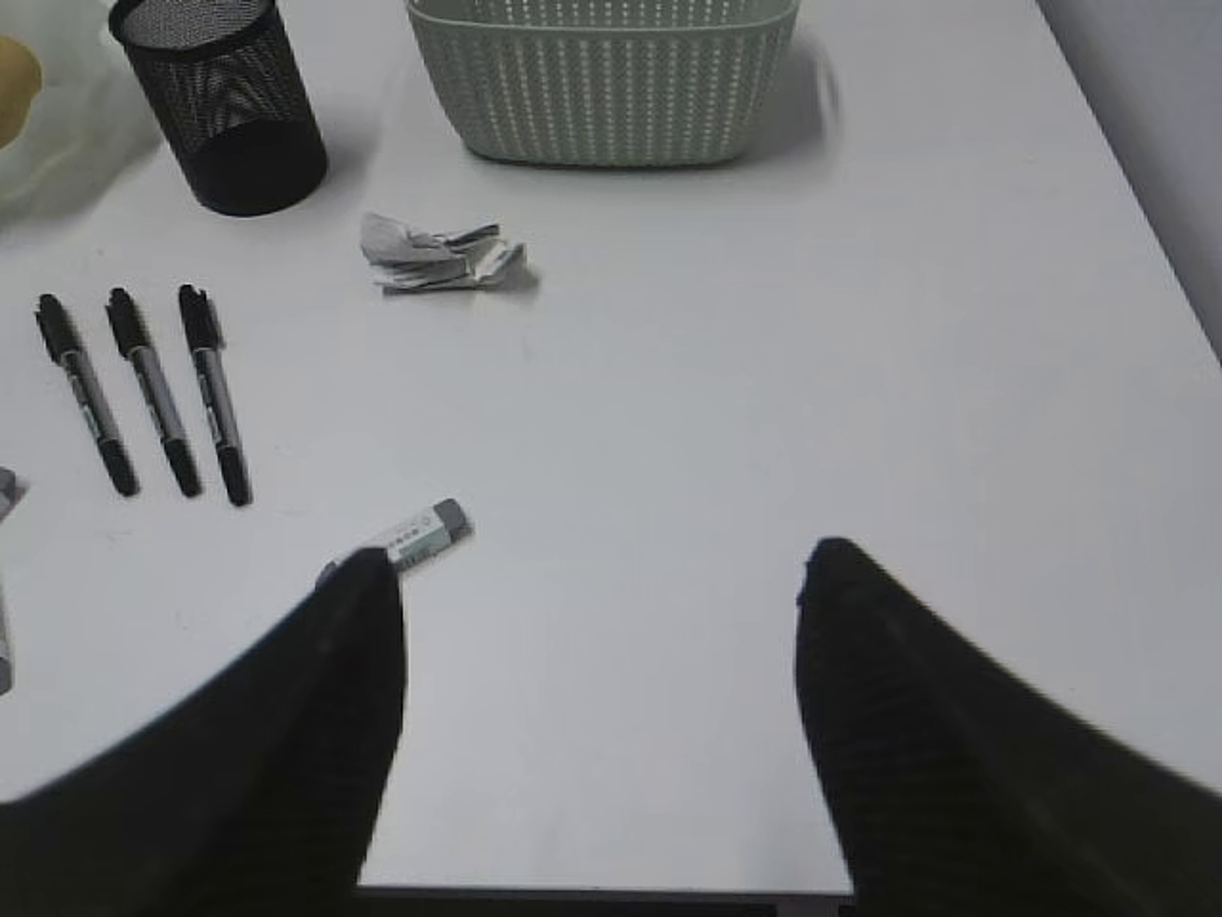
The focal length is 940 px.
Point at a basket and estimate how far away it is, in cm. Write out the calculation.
Position in the image: (617, 85)
Edges: (434, 84), (770, 84)
Size in pixels = 770 - 434 = 336 px
Physical size: about 17.3 cm
Distance = focal length * physical size / size in pixels = 940 * 17.3 / 336 = 48.4 cm
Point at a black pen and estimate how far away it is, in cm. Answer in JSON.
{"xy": [65, 352], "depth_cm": 44.1}
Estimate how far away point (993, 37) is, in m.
0.585
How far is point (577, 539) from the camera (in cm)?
38.2
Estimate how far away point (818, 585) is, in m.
0.110
